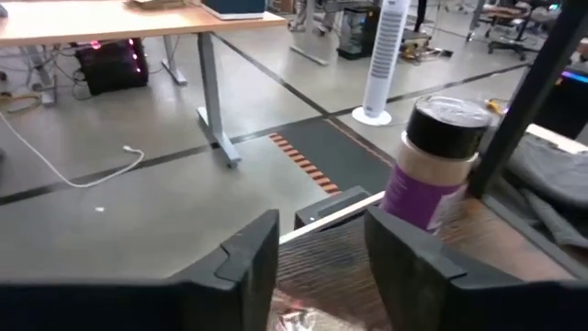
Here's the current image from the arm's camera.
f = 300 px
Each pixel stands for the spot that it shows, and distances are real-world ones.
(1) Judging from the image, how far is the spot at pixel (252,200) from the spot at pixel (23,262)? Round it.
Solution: About 99 centimetres
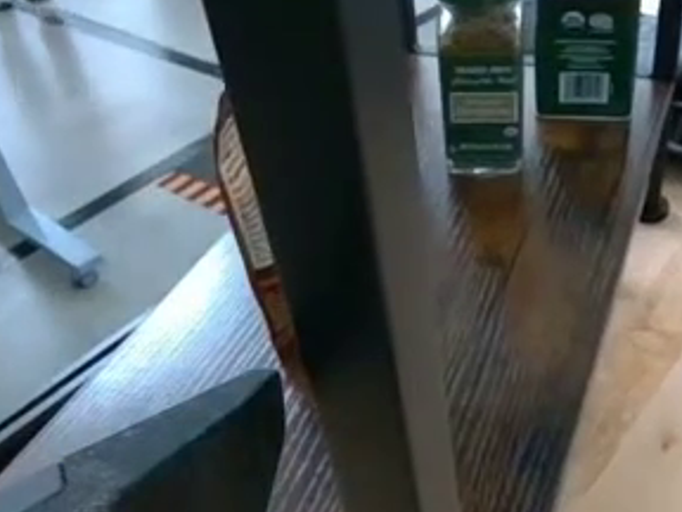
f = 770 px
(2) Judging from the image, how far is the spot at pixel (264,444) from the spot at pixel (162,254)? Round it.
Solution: About 194 centimetres
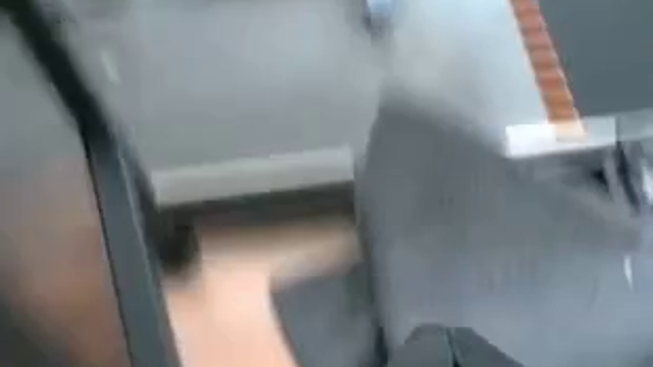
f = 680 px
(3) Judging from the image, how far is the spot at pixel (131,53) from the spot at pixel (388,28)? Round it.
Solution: About 70 centimetres
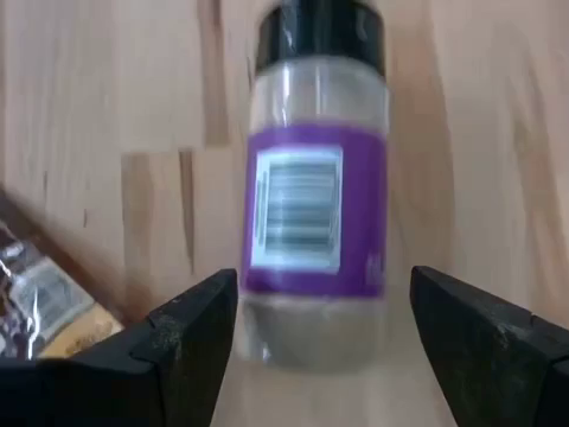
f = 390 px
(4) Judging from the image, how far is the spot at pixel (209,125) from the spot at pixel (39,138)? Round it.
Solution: About 7 centimetres
